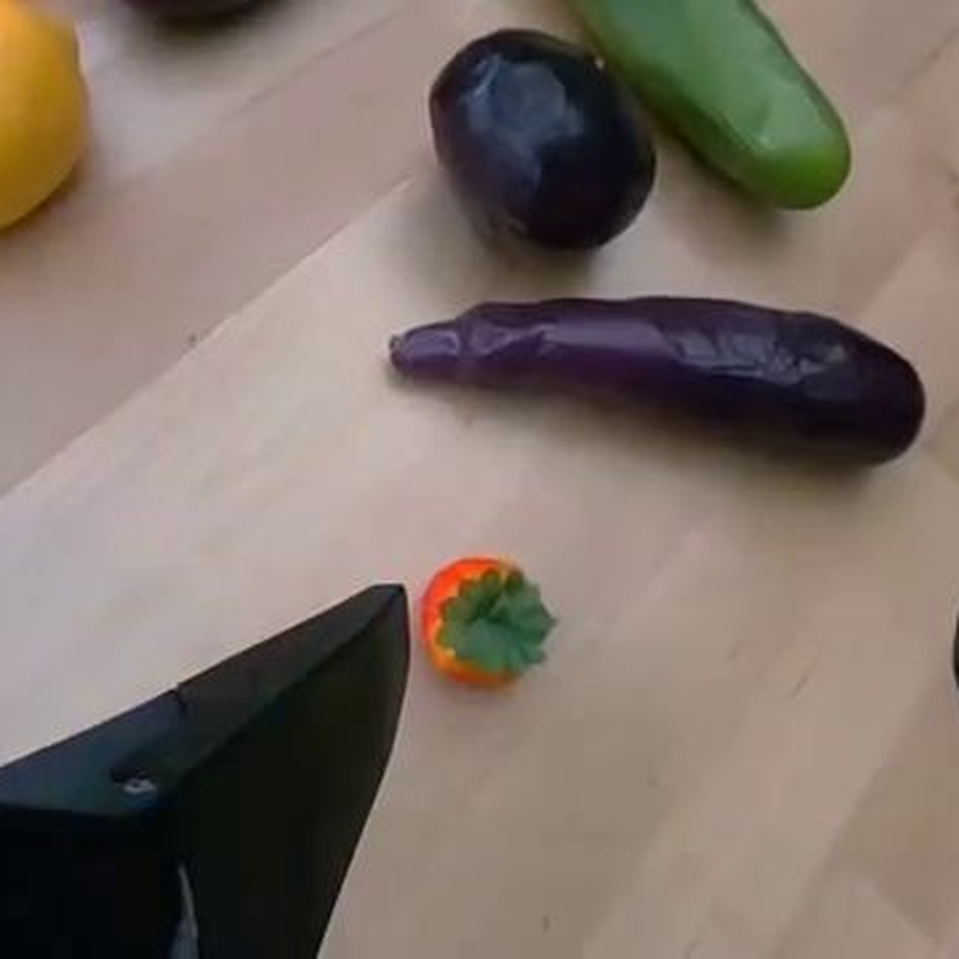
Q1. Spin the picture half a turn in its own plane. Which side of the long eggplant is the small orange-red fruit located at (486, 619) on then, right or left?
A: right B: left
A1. A

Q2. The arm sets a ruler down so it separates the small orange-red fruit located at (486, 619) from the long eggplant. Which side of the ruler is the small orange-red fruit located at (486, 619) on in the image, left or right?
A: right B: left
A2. B

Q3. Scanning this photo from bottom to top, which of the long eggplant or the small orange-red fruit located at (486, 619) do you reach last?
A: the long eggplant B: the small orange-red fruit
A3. A

